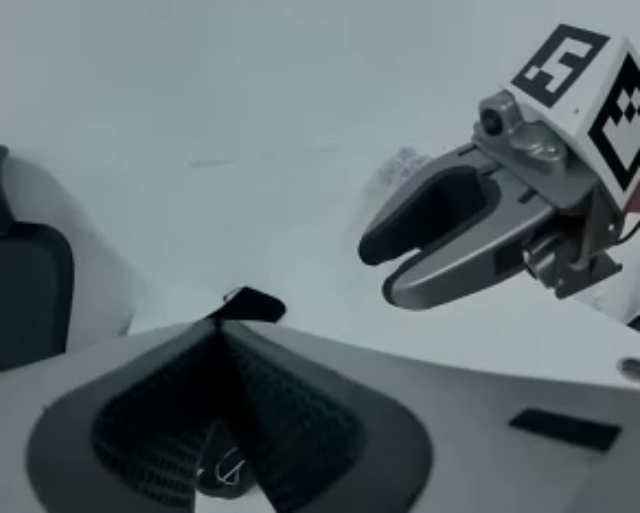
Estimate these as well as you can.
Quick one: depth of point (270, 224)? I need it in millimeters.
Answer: 674 millimeters.
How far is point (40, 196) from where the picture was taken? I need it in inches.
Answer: 19.6 inches.
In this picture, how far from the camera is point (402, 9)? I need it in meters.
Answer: 0.588 meters.
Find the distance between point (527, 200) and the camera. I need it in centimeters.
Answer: 18.1 centimeters.
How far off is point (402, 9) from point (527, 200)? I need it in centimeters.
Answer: 63.0 centimeters.
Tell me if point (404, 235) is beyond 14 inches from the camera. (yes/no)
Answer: No.
